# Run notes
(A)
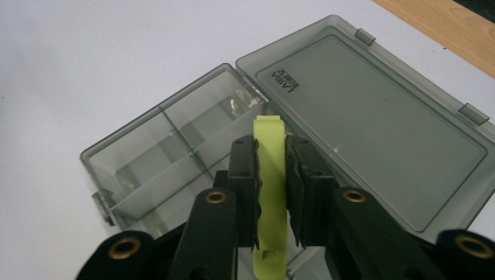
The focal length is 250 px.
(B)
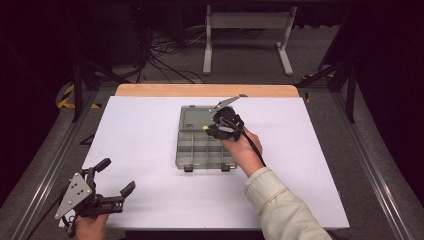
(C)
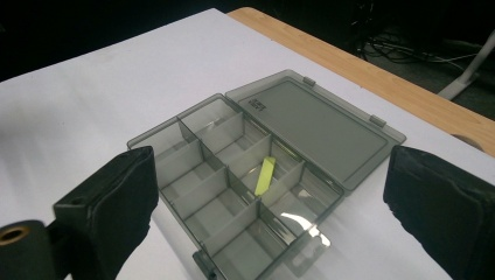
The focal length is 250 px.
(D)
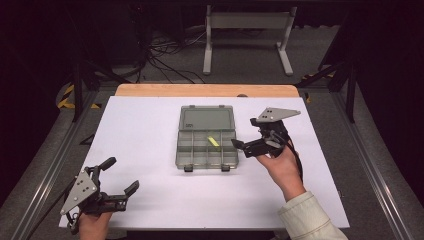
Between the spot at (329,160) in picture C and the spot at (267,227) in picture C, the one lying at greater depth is the spot at (329,160) in picture C.
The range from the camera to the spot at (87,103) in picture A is 24.4cm.
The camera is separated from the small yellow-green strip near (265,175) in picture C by 28.2cm.
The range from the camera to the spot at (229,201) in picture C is 27.3cm.
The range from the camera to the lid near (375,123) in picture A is 21.8cm.
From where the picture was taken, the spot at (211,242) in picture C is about 21.5cm away.
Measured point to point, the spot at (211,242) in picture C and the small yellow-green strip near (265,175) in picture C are 9.6cm apart.
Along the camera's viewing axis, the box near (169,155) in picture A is 21.7cm out.
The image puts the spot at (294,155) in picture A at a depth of 8.3cm.
